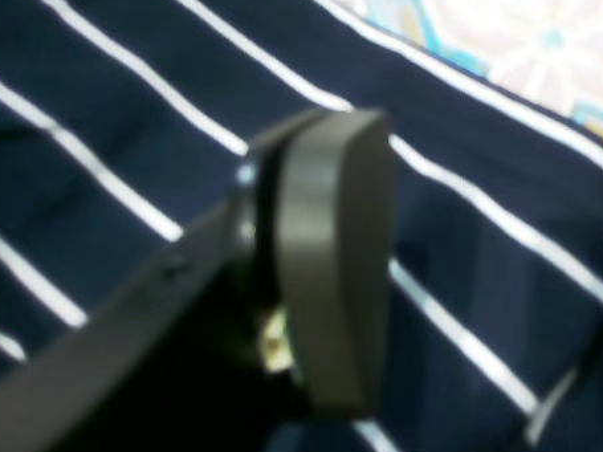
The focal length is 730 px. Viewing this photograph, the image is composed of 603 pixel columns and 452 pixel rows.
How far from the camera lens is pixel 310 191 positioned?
9.0 cm

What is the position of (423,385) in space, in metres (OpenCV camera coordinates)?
(0.027, 0.036, 0.162)

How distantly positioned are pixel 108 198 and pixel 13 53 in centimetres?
4.4

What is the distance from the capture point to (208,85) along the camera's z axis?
0.196 meters

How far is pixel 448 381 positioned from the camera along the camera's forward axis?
0.160 m

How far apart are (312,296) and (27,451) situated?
3.6cm

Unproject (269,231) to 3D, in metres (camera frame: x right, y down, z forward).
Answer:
(-0.003, 0.001, 0.091)

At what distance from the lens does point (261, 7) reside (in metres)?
0.205

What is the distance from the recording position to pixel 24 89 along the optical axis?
0.194m

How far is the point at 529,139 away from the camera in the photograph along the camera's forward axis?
178 millimetres

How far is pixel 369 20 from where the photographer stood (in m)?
0.205

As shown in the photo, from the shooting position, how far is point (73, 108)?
193 millimetres

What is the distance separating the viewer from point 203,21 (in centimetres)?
20.3

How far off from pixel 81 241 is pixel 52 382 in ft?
0.375

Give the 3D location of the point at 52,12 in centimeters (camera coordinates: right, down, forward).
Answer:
(-5.9, -5.3, 20.1)

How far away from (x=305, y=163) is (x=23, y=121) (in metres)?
0.119
